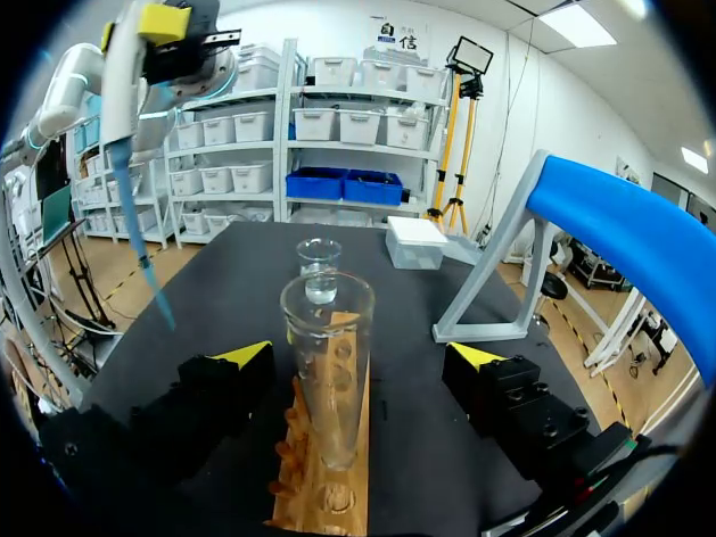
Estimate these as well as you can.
The surface at [335, 217] has a depth from the camera of 2.03 metres.
The camera's distance to the surface at [282, 142] is greater than its distance to the surface at [207, 252] by 1.04 metres.
With the surface at [551, 162] set to zero depth, the surface at [279, 138] sits at 1.31 metres.
Relative to the camera, the surface at [290, 120] sits at a depth of 1.46 metres.
A straight line from the surface at [279, 138] to the surface at [207, 252] would be 1.38 metres long.
The segment joining the surface at [335, 217] and the surface at [290, 120] has a length of 0.91 metres.
The estimated depth of the surface at [309, 156] from the camera is 2.04 metres.
